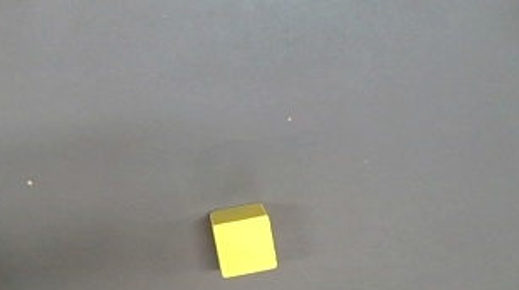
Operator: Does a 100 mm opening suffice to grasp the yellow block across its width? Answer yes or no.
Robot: yes
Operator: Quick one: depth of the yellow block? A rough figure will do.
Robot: 564 mm
